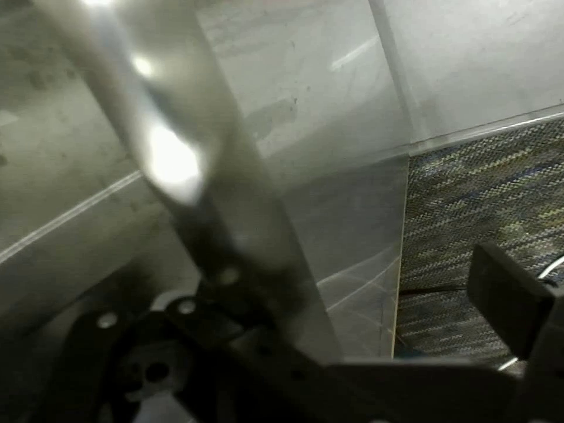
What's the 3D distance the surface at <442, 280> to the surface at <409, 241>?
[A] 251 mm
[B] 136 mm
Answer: B
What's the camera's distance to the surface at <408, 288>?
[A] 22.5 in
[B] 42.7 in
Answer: B
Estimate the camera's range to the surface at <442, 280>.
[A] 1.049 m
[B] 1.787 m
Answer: A
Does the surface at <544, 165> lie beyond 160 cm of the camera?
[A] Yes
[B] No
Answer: B
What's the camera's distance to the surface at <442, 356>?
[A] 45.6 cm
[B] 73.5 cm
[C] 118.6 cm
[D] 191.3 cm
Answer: C
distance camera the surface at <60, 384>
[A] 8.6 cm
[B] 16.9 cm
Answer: A
